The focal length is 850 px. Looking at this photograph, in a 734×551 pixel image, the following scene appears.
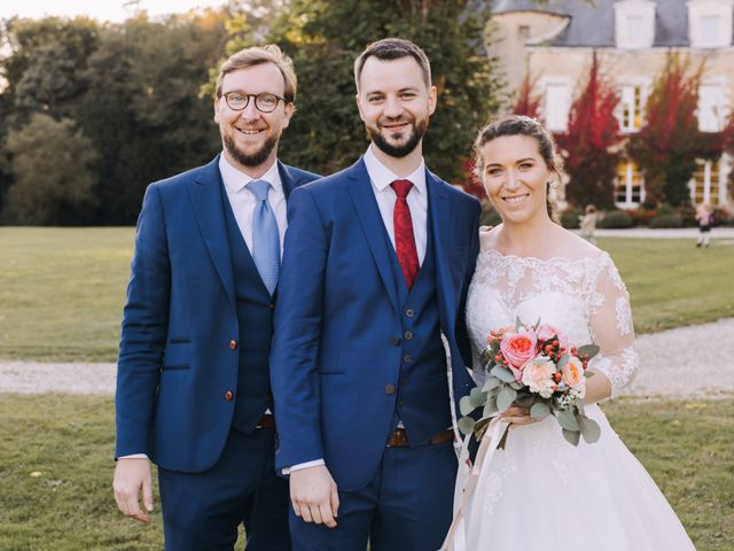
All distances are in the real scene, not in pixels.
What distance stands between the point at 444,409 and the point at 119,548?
9.66 ft

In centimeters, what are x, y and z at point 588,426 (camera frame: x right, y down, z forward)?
(75, 51, 286)

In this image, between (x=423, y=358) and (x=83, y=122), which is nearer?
(x=423, y=358)

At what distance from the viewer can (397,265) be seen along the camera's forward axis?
2.92 m

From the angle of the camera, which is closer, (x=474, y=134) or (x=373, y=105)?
(x=373, y=105)

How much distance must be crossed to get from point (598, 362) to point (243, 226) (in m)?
1.43

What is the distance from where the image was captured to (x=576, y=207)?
3488 centimetres

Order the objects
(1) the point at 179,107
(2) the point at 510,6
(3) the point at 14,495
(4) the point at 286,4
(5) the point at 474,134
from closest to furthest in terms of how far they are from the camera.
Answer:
(3) the point at 14,495 → (5) the point at 474,134 → (4) the point at 286,4 → (2) the point at 510,6 → (1) the point at 179,107

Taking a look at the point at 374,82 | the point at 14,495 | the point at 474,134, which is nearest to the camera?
the point at 374,82

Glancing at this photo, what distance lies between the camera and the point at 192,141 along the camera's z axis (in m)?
46.0

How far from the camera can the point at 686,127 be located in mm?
34875

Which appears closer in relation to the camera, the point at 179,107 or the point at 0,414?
the point at 0,414

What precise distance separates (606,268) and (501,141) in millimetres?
625

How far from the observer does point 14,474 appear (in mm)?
6375

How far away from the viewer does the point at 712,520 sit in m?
5.44

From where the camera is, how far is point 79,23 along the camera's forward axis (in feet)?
170

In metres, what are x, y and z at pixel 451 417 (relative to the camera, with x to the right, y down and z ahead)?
(0.31, 0.51, 3.06)

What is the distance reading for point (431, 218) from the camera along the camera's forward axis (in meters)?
3.02

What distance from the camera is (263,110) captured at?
10.4 feet

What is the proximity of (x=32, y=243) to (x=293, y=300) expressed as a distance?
29.7m

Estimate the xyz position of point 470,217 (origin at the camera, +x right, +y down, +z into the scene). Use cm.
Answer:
(39, -22, 319)

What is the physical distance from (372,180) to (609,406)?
19.5ft

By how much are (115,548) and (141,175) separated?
45517 mm
